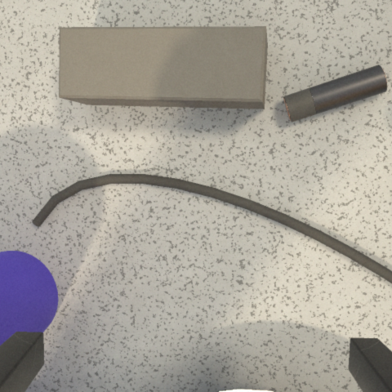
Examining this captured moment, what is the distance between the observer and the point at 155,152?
0.272 metres

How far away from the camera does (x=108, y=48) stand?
9.08 inches

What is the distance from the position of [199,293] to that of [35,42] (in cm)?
17.5

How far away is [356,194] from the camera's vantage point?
256 mm

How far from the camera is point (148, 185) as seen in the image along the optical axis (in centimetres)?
27.5

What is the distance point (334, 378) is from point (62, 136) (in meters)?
0.209

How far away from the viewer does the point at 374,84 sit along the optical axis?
0.236 metres

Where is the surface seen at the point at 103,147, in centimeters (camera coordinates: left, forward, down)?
(5.4, 27.7, -2.8)

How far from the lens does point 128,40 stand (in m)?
0.229

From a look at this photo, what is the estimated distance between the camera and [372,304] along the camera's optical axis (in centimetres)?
25.9

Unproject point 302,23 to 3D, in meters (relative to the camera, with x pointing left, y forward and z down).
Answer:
(-0.057, 0.253, -0.092)

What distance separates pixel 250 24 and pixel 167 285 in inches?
6.06

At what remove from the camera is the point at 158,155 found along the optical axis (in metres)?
0.272

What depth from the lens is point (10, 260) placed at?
26.4 centimetres

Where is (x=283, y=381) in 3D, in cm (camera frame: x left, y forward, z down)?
(-5.0, 27.1, 10.6)
